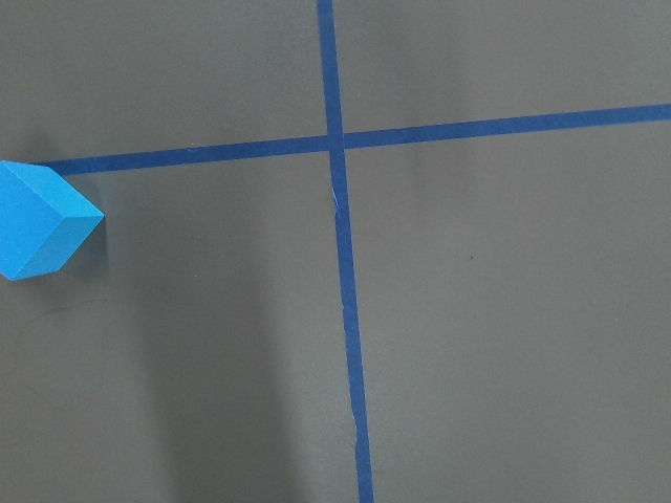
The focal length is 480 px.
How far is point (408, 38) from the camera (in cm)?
31.4
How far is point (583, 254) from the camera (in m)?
0.327
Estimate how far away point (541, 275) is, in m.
0.328
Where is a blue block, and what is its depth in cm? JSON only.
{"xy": [37, 220], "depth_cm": 27.1}
